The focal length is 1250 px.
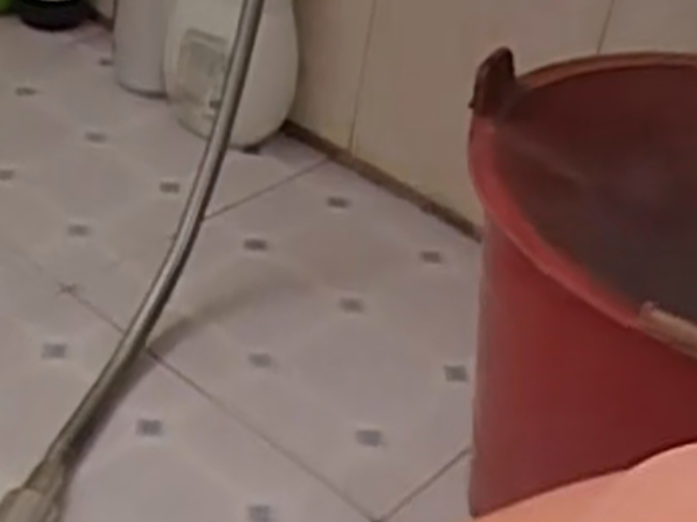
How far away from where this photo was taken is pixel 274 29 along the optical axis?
41.49 inches

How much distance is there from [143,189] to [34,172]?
0.090 m

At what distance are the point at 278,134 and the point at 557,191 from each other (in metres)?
0.324

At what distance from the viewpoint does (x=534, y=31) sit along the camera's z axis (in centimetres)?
101.4

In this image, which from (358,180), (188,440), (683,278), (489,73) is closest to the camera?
(489,73)

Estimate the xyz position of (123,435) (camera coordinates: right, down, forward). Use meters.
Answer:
(-0.146, 0.113, 0.808)

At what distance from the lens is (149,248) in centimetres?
98.0

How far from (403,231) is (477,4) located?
19.4 centimetres

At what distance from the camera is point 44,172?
3.327ft

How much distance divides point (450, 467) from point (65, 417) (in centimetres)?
25.0

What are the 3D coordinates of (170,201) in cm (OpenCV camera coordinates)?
(-14.8, -5.0, 102.8)

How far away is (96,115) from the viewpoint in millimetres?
1103

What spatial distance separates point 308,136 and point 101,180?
0.195m

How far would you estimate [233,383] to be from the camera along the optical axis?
2.846 ft

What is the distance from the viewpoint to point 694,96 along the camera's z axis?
0.794 metres

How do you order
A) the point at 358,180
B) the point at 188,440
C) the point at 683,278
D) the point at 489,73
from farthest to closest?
the point at 358,180
the point at 683,278
the point at 188,440
the point at 489,73

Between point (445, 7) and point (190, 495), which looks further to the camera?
point (445, 7)

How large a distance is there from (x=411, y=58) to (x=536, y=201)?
0.257m

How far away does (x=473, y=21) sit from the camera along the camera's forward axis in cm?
102.6

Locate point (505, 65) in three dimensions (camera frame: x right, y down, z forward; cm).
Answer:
(8.9, -11.2, 71.9)

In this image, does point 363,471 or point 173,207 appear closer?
point 363,471

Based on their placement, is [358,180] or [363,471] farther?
[358,180]

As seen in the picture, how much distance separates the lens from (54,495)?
73.3 centimetres
